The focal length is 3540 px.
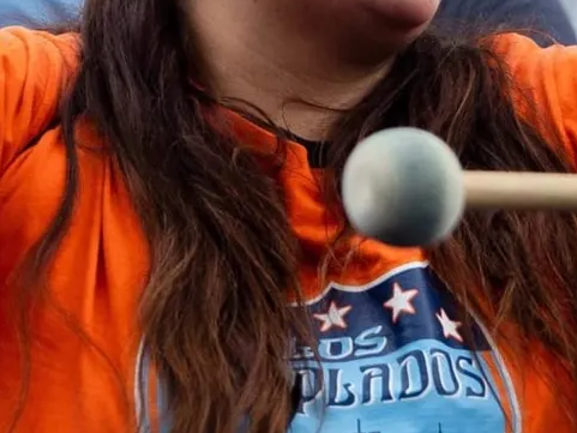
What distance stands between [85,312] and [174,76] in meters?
0.45

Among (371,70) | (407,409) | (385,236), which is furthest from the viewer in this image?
(371,70)

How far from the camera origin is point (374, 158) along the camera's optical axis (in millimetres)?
2119

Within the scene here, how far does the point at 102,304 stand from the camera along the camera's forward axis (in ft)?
9.06

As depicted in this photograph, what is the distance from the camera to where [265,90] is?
3224mm

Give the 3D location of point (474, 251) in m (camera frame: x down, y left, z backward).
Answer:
(0.03, -0.15, -2.87)

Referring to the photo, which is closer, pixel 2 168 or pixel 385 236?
pixel 385 236

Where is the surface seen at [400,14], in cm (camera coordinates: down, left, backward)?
(-18, -10, -310)

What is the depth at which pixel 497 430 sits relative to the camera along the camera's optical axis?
2709 millimetres

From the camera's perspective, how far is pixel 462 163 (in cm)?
303

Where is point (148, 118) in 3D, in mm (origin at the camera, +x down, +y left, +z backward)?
(-83, 119, -2989)

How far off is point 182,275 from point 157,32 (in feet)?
1.68

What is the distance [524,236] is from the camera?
2.90 m

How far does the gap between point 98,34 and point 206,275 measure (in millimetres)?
520

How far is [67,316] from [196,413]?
16 centimetres

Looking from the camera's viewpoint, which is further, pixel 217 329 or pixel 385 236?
pixel 217 329

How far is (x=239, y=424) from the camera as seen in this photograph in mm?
2626

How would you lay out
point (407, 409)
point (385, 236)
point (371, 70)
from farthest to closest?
1. point (371, 70)
2. point (407, 409)
3. point (385, 236)

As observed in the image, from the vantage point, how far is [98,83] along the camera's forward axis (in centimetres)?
307

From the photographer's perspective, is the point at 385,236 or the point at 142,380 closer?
the point at 385,236

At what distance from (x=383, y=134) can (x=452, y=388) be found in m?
0.57

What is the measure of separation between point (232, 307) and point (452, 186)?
2.24ft

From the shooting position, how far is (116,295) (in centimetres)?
276
